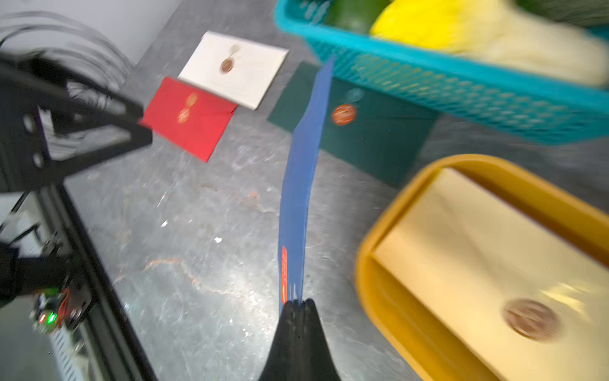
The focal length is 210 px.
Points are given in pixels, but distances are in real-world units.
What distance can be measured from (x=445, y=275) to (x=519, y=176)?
0.09 metres

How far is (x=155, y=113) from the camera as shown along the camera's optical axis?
444mm

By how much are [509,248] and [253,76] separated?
396 millimetres

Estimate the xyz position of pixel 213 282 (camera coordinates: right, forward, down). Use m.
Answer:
(-0.123, 0.307, 0.124)

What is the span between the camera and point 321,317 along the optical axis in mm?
250

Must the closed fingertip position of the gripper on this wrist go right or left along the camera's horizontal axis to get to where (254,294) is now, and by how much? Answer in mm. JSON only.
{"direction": "left", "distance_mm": 59}

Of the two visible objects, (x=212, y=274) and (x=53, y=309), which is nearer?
(x=212, y=274)

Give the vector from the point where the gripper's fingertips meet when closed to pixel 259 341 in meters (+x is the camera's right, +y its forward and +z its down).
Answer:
(-0.049, 0.171, 0.127)

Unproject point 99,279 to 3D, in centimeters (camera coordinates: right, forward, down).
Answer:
(-35.9, 38.4, 15.1)

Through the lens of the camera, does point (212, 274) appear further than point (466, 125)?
Yes

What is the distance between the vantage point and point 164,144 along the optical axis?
414mm

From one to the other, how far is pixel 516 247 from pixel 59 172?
326 millimetres

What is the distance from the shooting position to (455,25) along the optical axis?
18.7 centimetres

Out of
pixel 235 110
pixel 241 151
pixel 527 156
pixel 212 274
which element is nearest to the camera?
pixel 527 156

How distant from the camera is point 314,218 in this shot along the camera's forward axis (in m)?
0.28

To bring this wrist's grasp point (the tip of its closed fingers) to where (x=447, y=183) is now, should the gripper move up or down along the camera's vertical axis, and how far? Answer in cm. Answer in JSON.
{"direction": "up", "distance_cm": 5.6}

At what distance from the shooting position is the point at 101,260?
15.50 inches

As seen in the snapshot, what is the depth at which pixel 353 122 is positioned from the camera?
29.5 cm

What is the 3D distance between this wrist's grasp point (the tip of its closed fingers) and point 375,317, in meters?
0.12

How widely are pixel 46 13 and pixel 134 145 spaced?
53.4 centimetres

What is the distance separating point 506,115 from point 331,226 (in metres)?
0.20

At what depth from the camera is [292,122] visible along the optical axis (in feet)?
1.08

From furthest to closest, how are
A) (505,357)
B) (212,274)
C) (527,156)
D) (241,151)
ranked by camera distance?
(241,151), (212,274), (527,156), (505,357)

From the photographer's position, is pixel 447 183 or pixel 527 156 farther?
pixel 527 156

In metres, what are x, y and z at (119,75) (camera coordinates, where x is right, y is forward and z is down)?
(-0.454, 0.540, -0.270)

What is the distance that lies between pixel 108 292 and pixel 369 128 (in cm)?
49.8

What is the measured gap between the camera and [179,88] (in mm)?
439
